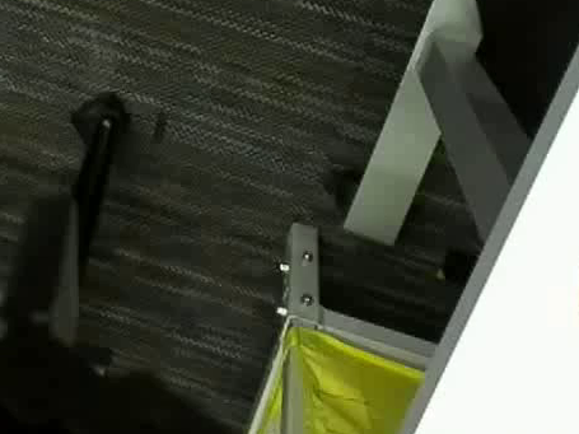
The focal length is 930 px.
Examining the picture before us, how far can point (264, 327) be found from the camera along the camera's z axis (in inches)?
59.47

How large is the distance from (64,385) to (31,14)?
1319 mm

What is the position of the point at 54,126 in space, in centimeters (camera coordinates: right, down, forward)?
(-36.2, -13.8, 139.9)

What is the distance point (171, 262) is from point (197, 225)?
0.257 ft

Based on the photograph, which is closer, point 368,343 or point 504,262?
point 504,262

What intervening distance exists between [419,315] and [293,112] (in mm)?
372

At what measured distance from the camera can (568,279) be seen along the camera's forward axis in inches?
22.42

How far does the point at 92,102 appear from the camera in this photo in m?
1.360

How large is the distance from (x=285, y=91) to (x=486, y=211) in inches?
25.98

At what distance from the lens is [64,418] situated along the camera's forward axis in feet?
0.295

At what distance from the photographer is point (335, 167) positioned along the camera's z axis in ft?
4.606

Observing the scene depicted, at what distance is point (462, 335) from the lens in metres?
0.586

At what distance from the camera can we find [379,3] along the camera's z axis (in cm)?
130.8

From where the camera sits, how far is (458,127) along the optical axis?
0.924 meters

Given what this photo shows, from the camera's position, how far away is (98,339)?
154.3 cm

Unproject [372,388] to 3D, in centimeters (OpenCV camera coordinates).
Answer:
(8.9, 19.1, 109.2)

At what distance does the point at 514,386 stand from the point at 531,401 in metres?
0.014

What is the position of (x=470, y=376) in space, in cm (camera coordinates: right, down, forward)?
(10.7, 9.5, 59.6)

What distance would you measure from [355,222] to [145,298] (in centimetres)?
38.6
